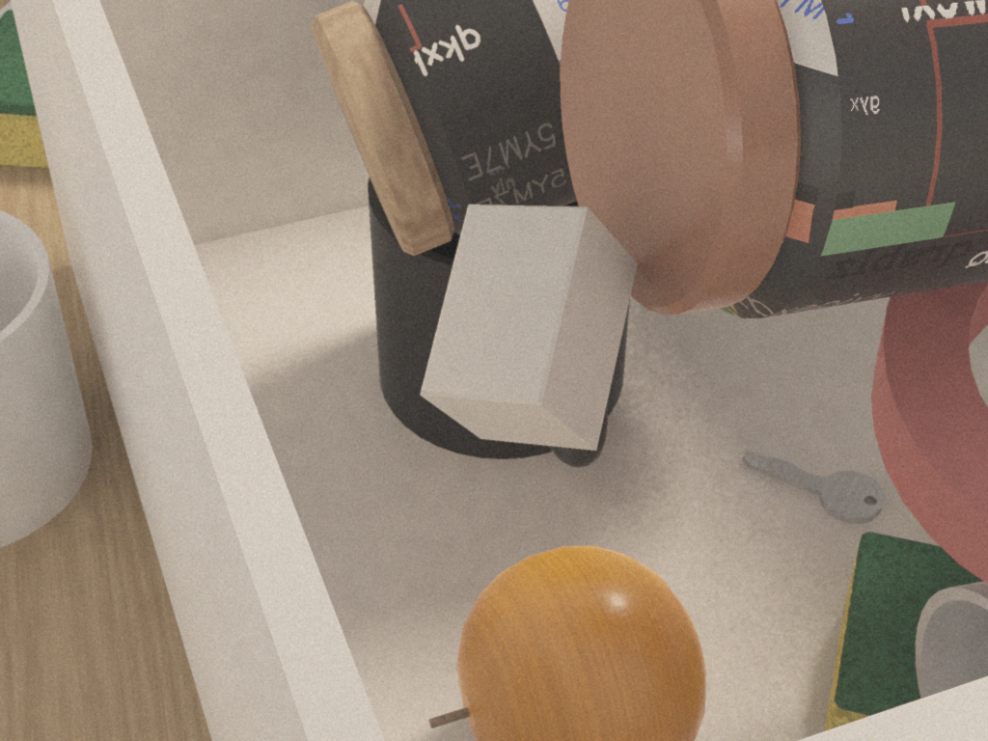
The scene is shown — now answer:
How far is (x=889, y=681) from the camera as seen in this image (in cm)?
41.8

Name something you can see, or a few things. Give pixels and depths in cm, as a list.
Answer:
- block (531, 325): 30.4 cm

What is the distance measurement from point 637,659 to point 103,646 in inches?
6.59

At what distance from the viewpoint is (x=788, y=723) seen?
0.448 meters

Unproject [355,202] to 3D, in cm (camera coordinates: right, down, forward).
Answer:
(-5.2, -6.3, 61.1)

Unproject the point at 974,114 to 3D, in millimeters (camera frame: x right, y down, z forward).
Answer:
(88, -47, 298)

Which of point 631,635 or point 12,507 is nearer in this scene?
point 631,635

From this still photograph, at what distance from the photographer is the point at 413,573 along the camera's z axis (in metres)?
0.486

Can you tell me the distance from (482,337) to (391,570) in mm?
193

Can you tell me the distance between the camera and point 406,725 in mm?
448

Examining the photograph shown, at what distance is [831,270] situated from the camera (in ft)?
1.007

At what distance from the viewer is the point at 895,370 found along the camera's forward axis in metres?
0.372

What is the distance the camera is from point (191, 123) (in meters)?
0.562

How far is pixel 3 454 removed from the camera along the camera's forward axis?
475 millimetres

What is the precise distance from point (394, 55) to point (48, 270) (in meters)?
0.127

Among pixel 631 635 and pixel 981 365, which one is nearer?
pixel 631 635

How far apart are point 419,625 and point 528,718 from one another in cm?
8.8

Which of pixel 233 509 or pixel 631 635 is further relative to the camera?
pixel 631 635
